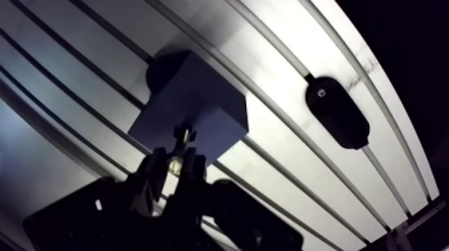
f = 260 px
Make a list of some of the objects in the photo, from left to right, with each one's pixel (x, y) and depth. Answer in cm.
- black round object: [164, 69], 24.2 cm
- dark blue box: [184, 88], 18.9 cm

